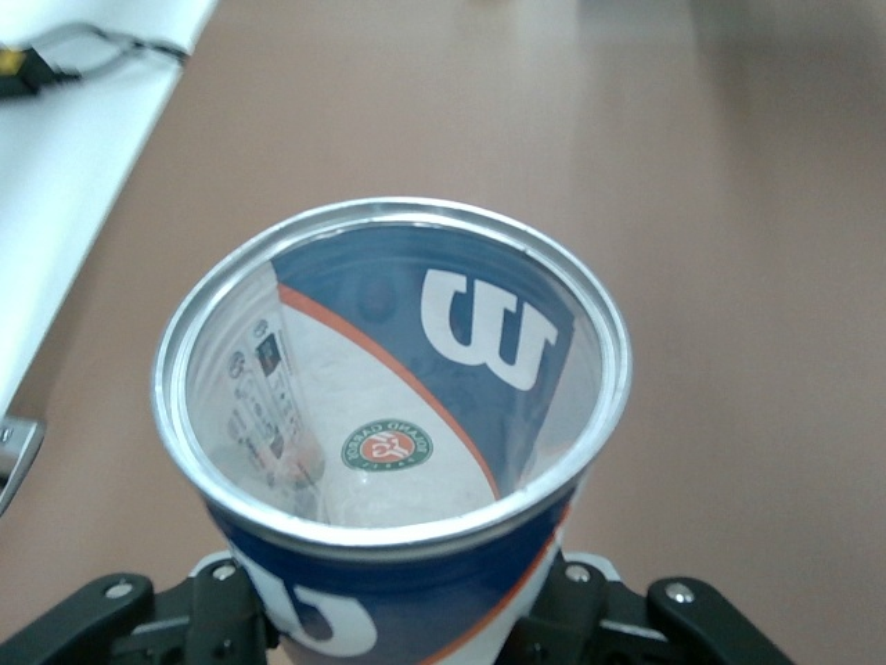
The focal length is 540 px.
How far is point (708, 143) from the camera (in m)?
0.409
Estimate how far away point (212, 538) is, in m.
0.325
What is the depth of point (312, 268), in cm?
13.6
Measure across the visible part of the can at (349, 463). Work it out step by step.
True size ≈ 9.8 cm
Edges: (275, 624), (470, 207)
Size in the image = √((470 - 275)² + (624 - 207)²) = 460 px
